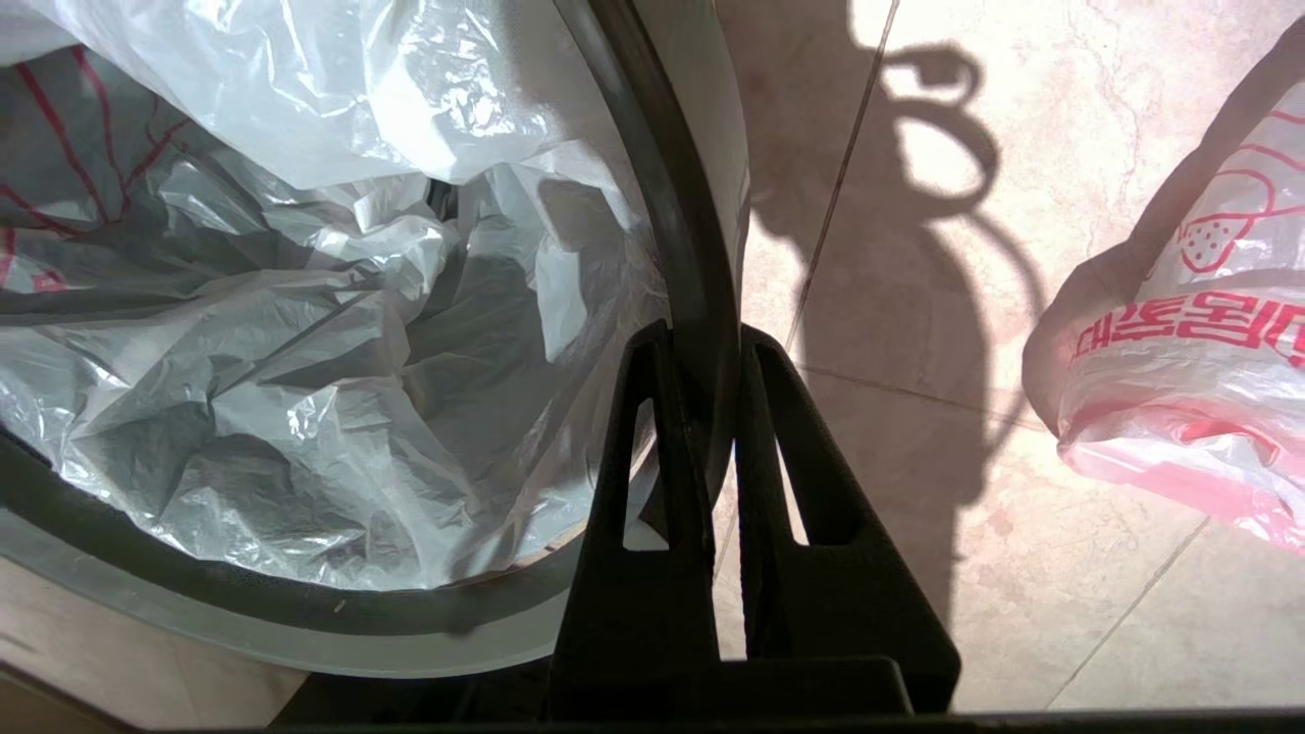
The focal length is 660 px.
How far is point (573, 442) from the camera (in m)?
0.172
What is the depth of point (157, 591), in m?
0.186
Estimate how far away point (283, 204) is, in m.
0.222
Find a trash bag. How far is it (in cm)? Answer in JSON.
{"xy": [310, 363], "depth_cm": 19.8}
